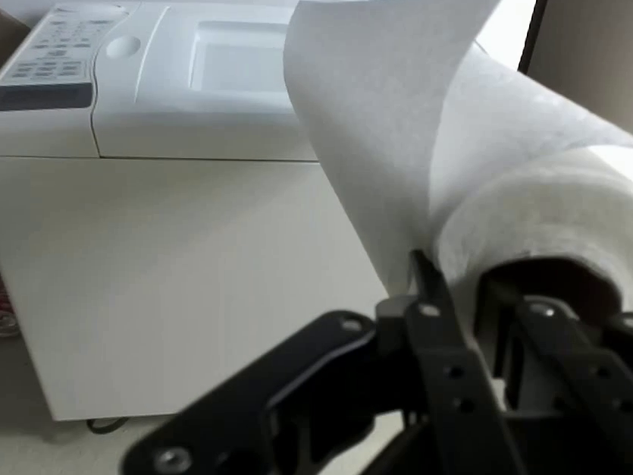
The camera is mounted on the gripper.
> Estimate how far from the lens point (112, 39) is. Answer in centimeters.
about 56.5 centimeters
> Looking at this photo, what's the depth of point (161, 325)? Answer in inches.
about 22.7 inches
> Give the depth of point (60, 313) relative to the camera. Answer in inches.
about 21.7 inches
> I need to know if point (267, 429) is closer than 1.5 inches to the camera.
nope
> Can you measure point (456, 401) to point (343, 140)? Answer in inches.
about 5.3 inches
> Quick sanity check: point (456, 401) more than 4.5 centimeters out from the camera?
yep
